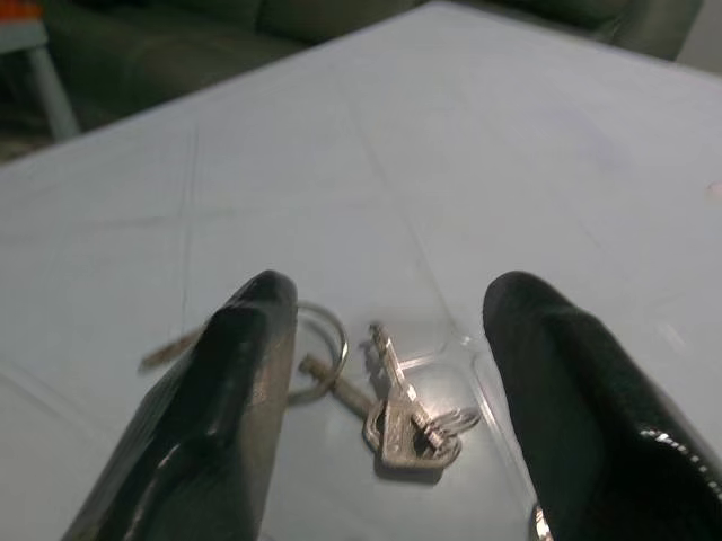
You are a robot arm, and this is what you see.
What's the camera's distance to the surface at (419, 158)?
~0.296 m
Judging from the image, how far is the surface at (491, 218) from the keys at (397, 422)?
~0.147 m
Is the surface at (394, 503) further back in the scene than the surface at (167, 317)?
no
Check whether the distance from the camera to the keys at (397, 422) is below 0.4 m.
yes
